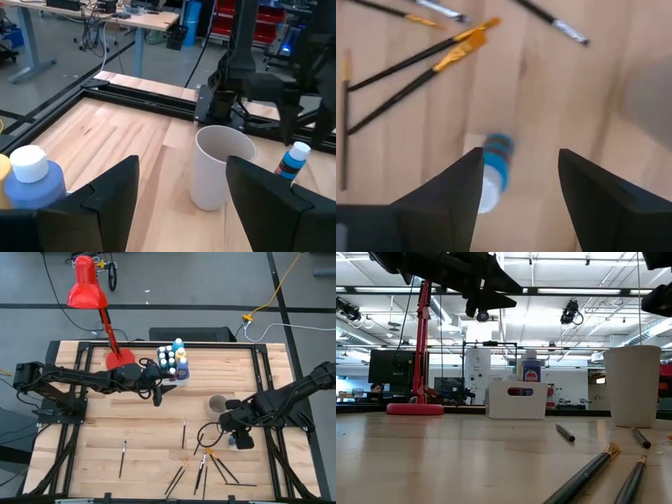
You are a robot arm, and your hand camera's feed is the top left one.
depth reading for the cup at x=219, y=166 = 29.1cm.
side offset the blue bottle at x=36, y=177 = 12.4cm left.
left/right shift for the cup at x=219, y=166 = 6.1cm right.
